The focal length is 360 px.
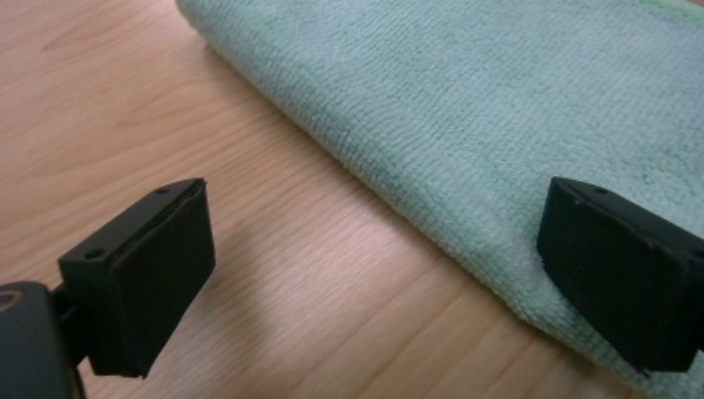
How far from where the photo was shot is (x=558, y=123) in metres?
0.103

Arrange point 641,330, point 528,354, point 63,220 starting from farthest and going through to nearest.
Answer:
1. point 63,220
2. point 528,354
3. point 641,330

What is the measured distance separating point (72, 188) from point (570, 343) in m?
0.149

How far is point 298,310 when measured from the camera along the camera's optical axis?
97 millimetres

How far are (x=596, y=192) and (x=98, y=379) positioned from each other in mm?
121

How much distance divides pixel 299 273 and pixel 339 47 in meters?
0.067

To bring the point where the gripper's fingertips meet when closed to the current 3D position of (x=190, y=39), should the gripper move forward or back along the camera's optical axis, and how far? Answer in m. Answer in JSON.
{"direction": "forward", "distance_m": 0.030}

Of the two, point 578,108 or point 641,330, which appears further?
point 578,108

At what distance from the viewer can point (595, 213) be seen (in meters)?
0.071

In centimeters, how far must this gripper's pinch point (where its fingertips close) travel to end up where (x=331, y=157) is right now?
2.3

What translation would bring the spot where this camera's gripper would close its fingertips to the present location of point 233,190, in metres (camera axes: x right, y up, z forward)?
(-0.047, 0.005, 0.001)

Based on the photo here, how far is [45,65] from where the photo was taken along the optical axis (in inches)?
5.45

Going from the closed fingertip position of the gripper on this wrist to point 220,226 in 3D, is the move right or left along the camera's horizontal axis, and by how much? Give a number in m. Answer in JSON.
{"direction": "left", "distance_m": 0.050}

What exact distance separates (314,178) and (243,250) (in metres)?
0.030

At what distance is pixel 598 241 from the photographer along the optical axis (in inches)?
2.79

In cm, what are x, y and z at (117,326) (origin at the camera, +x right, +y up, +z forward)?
(-3.9, -2.1, 5.9)

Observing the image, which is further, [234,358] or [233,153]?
[233,153]

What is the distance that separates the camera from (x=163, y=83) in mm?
132

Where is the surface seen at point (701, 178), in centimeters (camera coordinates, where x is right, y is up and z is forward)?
(9.3, 0.6, 9.5)

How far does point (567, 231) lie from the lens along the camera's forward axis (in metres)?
0.079

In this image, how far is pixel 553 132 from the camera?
4.01 inches

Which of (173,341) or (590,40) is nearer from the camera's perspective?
(173,341)

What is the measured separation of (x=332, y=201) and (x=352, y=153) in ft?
0.064

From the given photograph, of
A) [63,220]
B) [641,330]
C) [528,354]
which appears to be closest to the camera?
[641,330]

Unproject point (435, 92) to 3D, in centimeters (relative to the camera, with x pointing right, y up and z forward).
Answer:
(2.5, 3.2, 10.7)

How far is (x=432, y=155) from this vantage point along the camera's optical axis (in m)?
0.094

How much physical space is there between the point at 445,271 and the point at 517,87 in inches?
2.35
